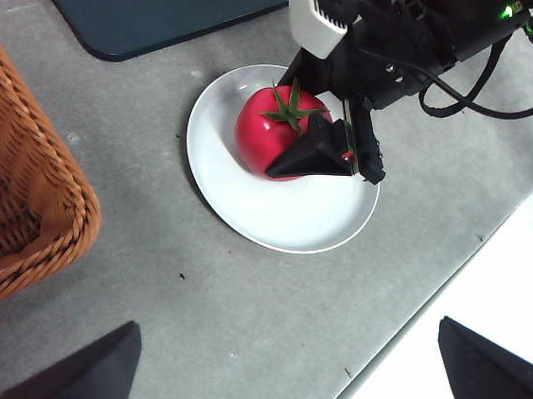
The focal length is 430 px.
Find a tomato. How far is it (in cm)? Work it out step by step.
Pixel: (270, 123)
Edges: (254, 171), (301, 90)
Size in pixels = sqrt((301 - 254)^2 + (171 - 90)^2) = 94 px
Physical size: about 7.6 cm
Depth = focal length * physical size / size in pixels = 430 * 7.6 / 94 = 34.8 cm
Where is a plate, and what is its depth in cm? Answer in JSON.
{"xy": [308, 215], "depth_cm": 39.3}
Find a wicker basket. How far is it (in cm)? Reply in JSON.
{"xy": [41, 213], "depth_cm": 29.2}
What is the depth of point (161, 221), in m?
0.343
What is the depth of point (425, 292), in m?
0.420
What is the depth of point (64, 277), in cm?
30.4
